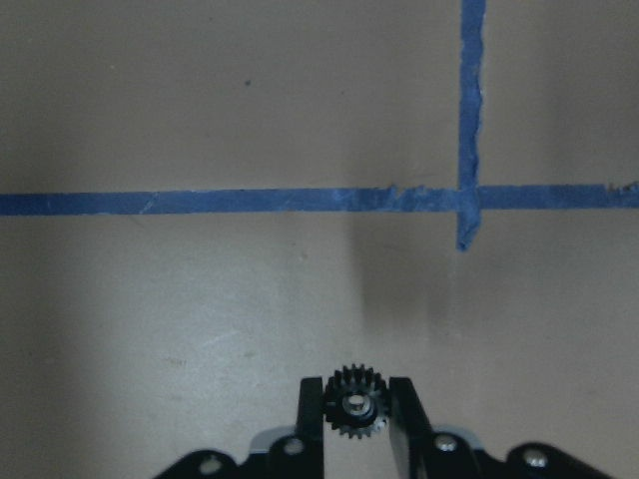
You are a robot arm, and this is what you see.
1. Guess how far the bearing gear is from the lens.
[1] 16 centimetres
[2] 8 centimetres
1
